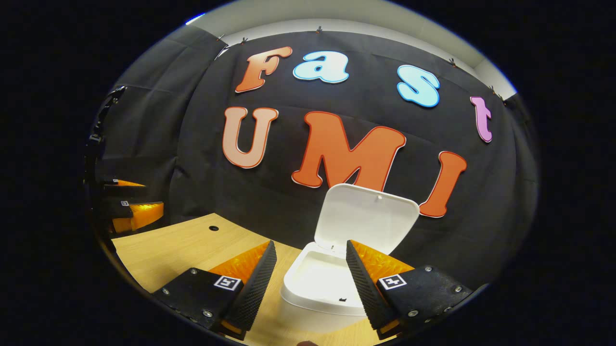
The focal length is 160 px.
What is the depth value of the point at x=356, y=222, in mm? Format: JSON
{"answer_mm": 313}

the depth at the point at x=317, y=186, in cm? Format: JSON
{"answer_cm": 56.2}

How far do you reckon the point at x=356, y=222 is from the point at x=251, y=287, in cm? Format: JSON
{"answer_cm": 28.4}

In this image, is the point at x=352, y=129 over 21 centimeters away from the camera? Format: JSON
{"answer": true}

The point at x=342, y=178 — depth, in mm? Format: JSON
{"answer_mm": 522}

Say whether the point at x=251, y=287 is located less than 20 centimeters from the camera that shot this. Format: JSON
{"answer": true}

